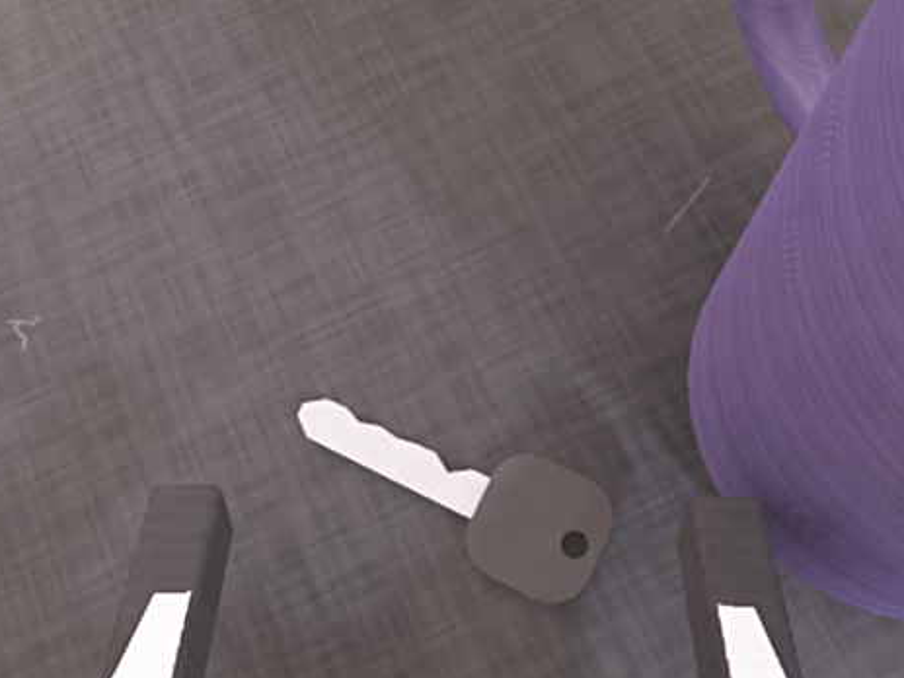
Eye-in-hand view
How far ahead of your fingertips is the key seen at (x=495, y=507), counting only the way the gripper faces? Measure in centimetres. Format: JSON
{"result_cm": 1.2}

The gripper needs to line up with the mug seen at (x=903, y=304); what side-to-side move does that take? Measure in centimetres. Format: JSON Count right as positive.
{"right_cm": 3.2}

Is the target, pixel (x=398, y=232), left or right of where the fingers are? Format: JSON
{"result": "left"}

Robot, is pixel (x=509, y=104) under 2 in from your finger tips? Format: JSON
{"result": false}

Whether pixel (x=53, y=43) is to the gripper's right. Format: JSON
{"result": false}

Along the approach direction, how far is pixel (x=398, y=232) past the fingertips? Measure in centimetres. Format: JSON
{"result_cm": 5.4}

